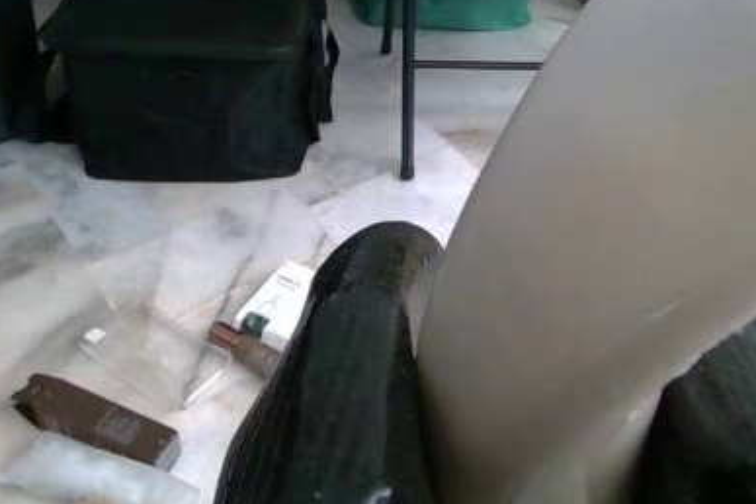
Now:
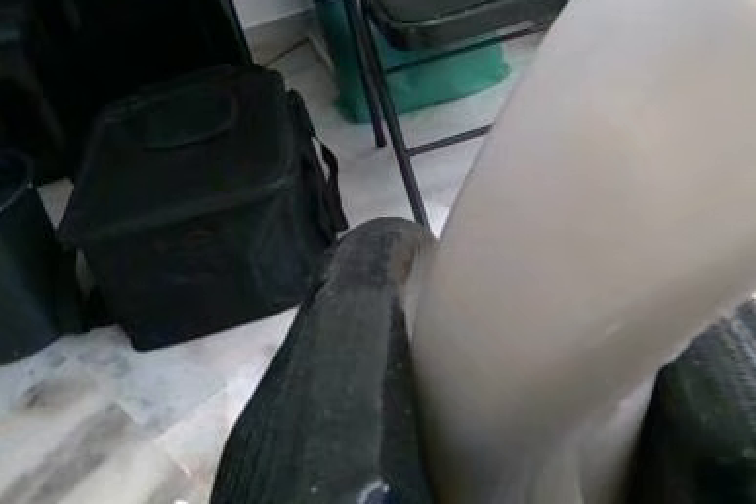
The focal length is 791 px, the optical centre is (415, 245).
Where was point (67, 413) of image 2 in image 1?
[1, 215]
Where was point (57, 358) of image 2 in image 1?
[4, 159]
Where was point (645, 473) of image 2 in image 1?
on the gripper
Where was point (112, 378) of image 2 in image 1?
[56, 194]
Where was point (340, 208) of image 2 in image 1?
[330, 98]
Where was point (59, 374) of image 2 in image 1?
[2, 175]
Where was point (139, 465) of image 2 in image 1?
[64, 285]
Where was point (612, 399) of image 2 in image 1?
on the gripper
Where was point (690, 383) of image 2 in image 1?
on the gripper
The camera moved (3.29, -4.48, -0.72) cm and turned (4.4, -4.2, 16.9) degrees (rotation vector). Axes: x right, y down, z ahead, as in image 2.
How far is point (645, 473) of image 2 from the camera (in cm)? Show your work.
Same point in image 1: it moves with the camera, so can't triangulate
Estimated depth ≈ 6.9 cm
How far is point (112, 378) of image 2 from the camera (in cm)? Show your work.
Same point in image 1: (56, 194)
Lens distortion: small
Corrected for the turn = (56, 194) rotated by (-4.4, 4.2, -16.9) degrees = (132, 350)
Disparity in y = 350 − 378 = -28 px
Pixels from centre = 350 − 245 = 105 px
Depth = (focal length × move down − pixels from centre × move ahead) ÷ disparity = (791 × (-4.48) − 105 × (-0.72)) ÷ (-28) = (-3543.68 − (-75.6)) ÷ (-28) = -3468.08 ÷ (-28) = 123.9 cm
